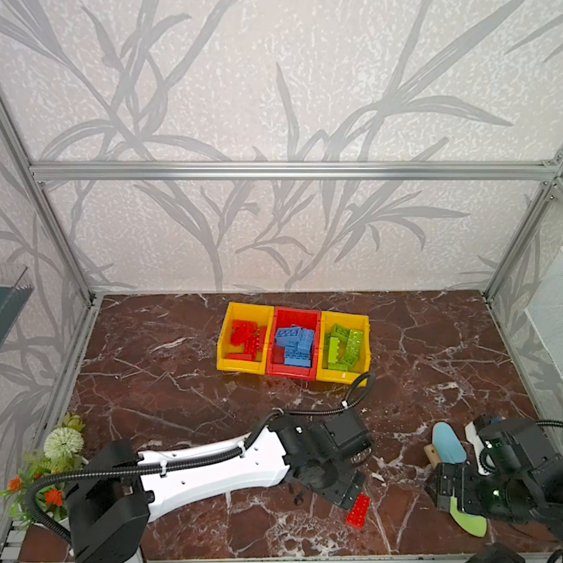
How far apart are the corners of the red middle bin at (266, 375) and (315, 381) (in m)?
0.118
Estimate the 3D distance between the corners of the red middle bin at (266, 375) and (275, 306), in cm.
18.4
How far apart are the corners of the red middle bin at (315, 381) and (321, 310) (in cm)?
18.2
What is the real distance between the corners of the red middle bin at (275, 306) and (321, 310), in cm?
11.8
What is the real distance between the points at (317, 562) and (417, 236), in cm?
82.5
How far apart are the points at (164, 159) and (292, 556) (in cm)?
87.3
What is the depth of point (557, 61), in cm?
81.4
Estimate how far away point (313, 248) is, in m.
1.161
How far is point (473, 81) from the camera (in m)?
0.846
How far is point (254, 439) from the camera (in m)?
0.530
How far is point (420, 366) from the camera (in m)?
1.073
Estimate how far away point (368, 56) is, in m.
0.810
